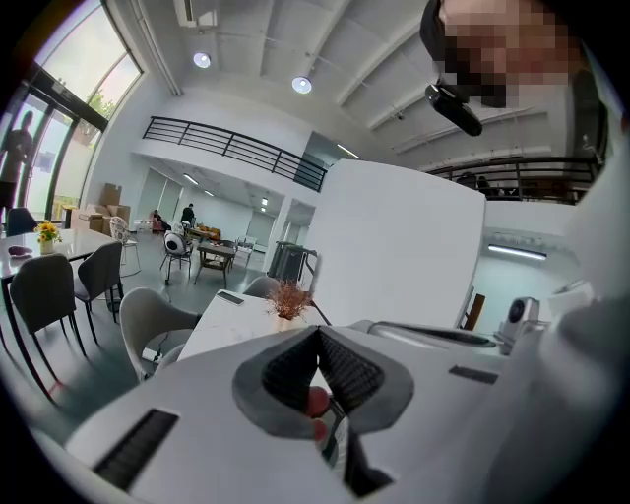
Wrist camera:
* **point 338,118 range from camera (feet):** 13.0
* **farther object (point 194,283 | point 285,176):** point 285,176
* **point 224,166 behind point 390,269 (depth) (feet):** 5.8
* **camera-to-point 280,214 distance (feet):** 13.4
